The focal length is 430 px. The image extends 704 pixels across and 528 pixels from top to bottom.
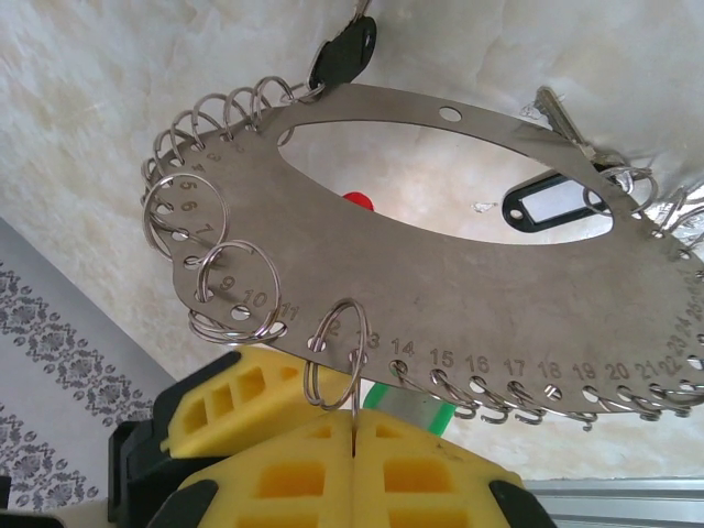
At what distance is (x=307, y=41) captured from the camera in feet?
0.67

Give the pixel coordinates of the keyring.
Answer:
[442, 378]

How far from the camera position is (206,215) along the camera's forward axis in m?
0.12

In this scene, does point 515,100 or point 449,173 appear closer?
point 515,100

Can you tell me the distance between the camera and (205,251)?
4.49 inches

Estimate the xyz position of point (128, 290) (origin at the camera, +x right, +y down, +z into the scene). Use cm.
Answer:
(-28.4, 2.8, 54.6)

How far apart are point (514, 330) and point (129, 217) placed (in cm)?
40.2

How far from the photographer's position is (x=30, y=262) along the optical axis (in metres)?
0.70

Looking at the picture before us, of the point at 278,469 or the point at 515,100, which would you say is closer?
the point at 278,469

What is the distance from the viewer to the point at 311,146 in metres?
0.24

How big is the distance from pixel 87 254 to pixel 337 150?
456 millimetres

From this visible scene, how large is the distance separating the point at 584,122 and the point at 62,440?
2.495 ft

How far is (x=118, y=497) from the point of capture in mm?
152

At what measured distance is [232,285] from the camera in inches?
4.31

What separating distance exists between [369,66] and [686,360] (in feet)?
0.54

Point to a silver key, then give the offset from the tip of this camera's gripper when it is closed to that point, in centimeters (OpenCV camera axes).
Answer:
(558,110), offset (7.8, -9.6, 7.0)

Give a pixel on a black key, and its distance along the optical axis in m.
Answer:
[342, 52], 0.163 m

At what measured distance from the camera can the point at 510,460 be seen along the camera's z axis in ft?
1.06

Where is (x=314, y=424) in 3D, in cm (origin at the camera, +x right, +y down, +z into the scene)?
(-0.7, 2.9, 8.2)

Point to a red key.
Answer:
(356, 199)

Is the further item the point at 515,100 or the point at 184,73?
the point at 184,73

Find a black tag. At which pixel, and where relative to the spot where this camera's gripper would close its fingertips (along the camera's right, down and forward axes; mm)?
(554, 206), offset (88, -63, 94)
